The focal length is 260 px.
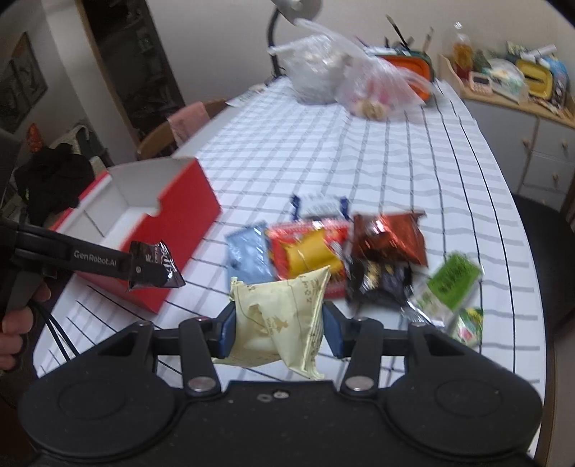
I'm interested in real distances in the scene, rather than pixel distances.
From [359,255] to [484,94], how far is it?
2.479 ft

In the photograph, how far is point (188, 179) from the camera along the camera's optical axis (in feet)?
1.160

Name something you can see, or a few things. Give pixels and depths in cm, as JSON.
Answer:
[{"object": "box", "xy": [179, 230], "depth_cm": 35.1}, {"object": "pale yellow snack bag", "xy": [280, 319], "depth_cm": 12.3}]

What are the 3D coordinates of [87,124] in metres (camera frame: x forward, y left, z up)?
(1.521, 1.519, 0.935)

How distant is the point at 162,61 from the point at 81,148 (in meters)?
1.391

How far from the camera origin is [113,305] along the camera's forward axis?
1.139ft

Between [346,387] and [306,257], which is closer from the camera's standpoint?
[346,387]

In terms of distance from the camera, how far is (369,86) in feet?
1.675

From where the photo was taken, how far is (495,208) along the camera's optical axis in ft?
1.008

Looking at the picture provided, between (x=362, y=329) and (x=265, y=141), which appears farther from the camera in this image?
(x=265, y=141)

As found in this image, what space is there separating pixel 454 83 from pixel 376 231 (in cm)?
72.7

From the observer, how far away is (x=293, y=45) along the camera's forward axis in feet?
2.076

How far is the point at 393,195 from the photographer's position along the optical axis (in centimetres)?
37.2

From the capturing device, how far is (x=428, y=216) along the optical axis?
12.96 inches

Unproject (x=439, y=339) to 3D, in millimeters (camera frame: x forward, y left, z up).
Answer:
(74, -52, -32)

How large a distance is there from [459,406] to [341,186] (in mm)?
396

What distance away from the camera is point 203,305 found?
32.0 cm

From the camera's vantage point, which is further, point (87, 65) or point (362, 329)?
point (87, 65)
